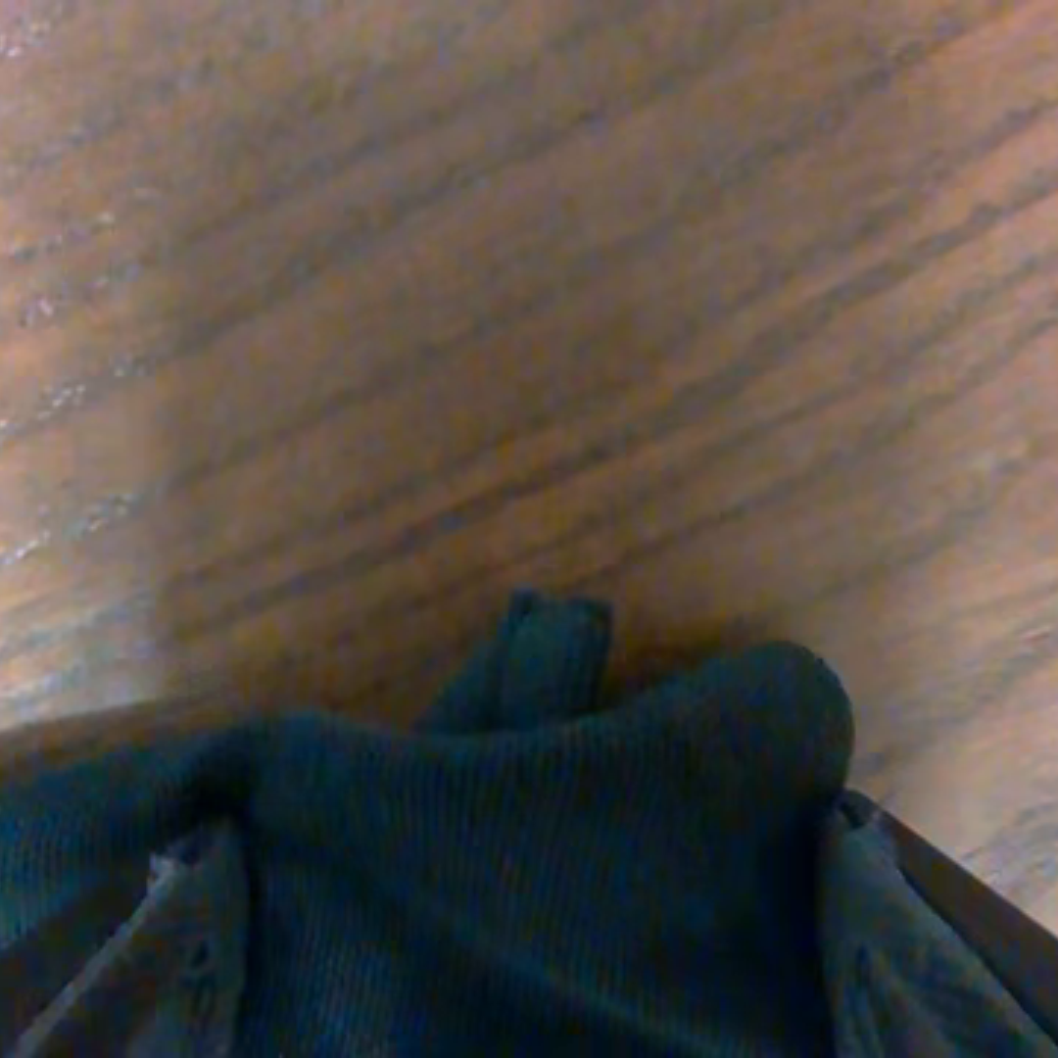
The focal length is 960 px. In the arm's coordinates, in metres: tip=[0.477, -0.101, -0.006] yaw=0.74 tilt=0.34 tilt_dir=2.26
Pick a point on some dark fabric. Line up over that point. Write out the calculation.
Dark fabric: at (562, 877)
Where the gripper would land: (521, 874)
Error right in the image ≈ 0.003 m
Error up in the image ≈ 0.001 m
Image right, in the arm's axes = (cos(yaw), sin(yaw)) = (cos(0.74), sin(0.74)) = (0.738, 0.674)
Image up, in the arm's axes = (-sin(yaw), cos(yaw)) = (-0.674, 0.738)
Move = error right × image right + error up × image up = 0.003 × (0.738, 0.674) + 0.001 × (-0.674, 0.738) = (0.002, 0.003) m
New position = tip + move = (0.477, -0.101) + (0.002, 0.003) = (0.479, -0.098) m
Distance to move = √(0.002² + 0.003²) = 0.004 m
Lined up already (within 0.02 m)? 0.004 < 0.02, so yes
